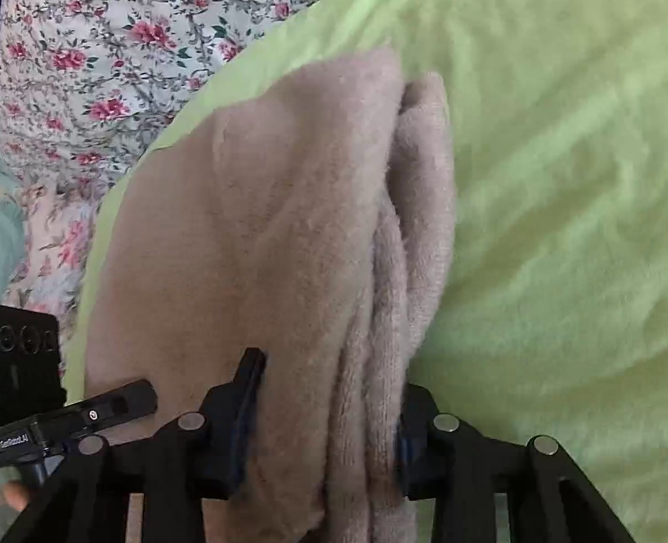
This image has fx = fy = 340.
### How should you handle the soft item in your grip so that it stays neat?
Grip all layers gently and lift slowly.

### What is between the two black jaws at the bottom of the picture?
It is a folded piece of beige, knitted-looking fabric.

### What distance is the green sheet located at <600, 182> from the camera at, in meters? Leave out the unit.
0.081

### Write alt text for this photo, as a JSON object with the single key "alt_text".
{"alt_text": "A black gripper around a folded beige cloth lying on a light green sheet, with floral fabric in the upper left corner."}

